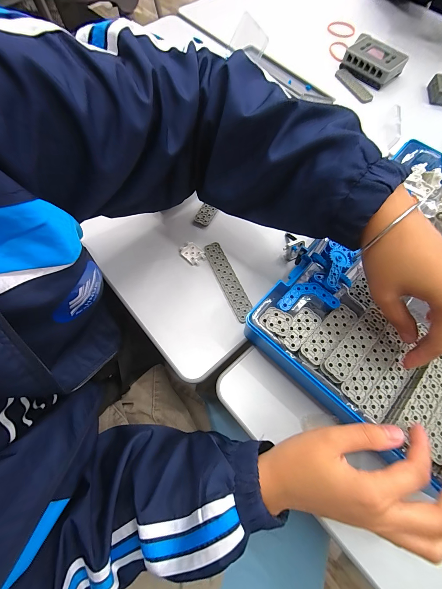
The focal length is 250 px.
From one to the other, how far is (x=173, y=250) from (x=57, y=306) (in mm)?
191

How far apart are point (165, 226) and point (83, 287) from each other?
190 millimetres

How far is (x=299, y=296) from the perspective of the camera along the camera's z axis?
0.28 meters

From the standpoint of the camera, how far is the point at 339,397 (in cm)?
23.9

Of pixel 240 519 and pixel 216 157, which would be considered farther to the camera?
pixel 216 157

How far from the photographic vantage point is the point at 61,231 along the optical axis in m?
0.18

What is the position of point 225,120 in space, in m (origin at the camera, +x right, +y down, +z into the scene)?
(0.004, -0.155, 0.224)

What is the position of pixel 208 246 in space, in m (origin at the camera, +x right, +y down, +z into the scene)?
(-0.019, -0.070, 0.368)

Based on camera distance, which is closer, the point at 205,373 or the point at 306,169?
the point at 306,169

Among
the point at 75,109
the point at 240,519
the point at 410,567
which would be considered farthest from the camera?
the point at 410,567

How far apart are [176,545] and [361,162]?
356 millimetres

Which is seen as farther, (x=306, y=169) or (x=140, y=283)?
(x=140, y=283)

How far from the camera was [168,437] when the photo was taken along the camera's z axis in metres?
0.33

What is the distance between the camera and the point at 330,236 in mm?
234

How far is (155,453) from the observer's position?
293mm

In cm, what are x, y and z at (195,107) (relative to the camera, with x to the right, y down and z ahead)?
(-2.4, -17.4, 23.4)

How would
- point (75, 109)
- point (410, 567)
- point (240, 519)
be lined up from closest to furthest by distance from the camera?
point (75, 109)
point (240, 519)
point (410, 567)

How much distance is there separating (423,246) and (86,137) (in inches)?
10.33

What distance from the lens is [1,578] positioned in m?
0.16

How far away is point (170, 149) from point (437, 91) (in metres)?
0.57

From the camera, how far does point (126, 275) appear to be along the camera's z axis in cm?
36.0

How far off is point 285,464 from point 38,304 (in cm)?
24.0

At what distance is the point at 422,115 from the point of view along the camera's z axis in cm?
46.5
